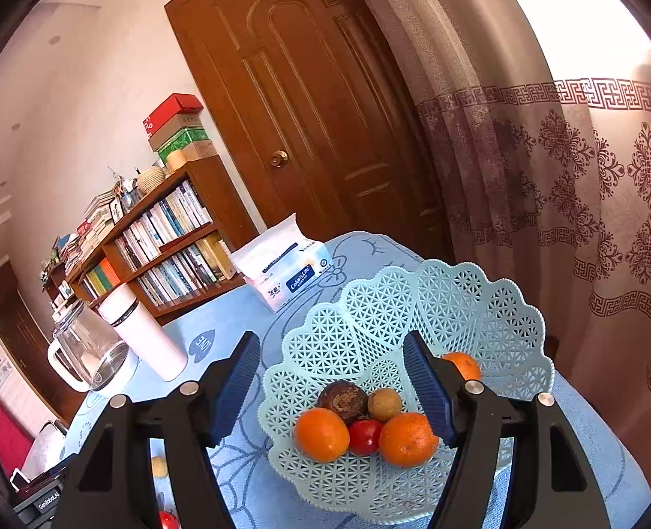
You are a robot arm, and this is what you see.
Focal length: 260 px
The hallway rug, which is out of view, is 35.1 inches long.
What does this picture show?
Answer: Two black gripper arms reach toward a light blue lattice basket of fruit on a cloth-covered table, with a bookshelf, a wooden door and a patterned curtain behind.
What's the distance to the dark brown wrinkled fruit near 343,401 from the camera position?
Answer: around 7.4 in
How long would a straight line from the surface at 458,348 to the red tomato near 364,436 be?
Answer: around 4.4 in
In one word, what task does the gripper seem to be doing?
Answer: Grasping
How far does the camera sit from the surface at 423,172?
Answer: around 39.9 in
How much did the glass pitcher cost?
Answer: Can't tell from the photo.
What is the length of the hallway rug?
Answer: 35.1 inches
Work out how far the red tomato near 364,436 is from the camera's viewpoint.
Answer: around 6.1 in
